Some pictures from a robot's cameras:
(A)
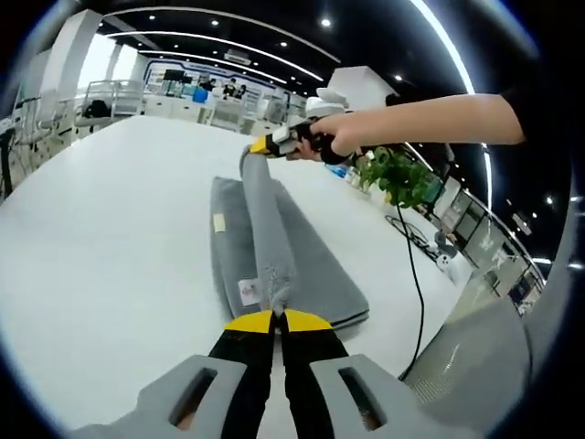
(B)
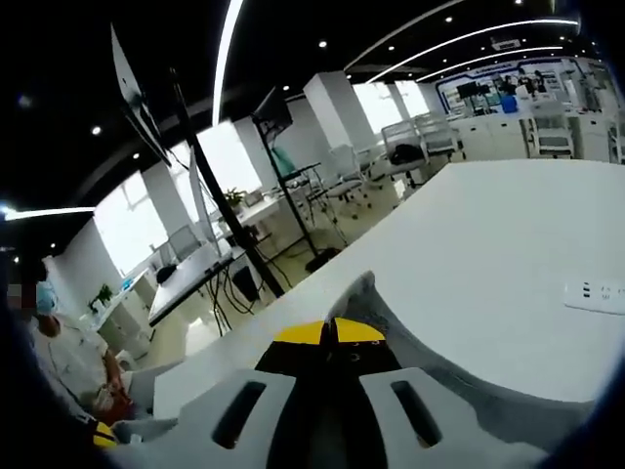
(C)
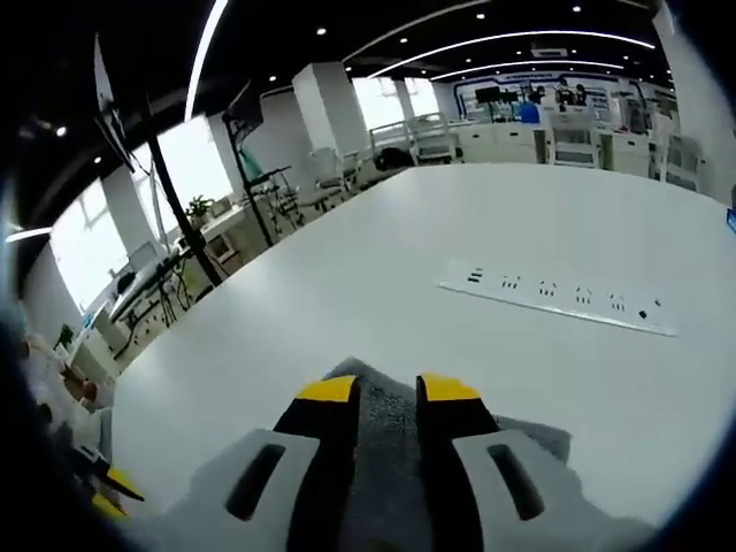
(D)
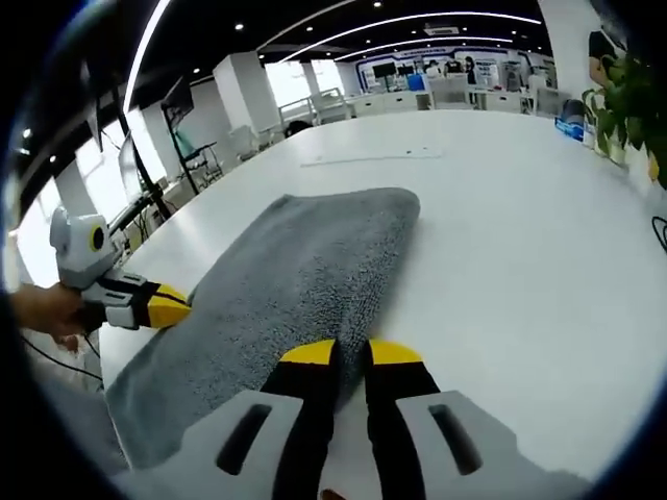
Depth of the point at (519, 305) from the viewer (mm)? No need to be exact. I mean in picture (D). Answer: 107
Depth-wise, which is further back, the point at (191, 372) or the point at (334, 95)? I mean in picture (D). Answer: point at (334, 95)
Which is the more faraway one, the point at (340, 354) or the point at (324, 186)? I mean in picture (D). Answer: point at (324, 186)
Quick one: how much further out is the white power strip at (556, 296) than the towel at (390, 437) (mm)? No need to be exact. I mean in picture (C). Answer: 58
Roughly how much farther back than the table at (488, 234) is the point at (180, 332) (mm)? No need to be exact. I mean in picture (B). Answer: 1710
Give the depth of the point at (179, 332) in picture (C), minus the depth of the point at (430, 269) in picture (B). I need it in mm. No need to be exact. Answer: 55
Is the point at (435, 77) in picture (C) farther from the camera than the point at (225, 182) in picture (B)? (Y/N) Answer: Y.
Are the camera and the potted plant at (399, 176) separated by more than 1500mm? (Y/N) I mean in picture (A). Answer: N.
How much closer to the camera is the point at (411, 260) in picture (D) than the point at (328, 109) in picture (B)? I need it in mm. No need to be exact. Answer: 3541
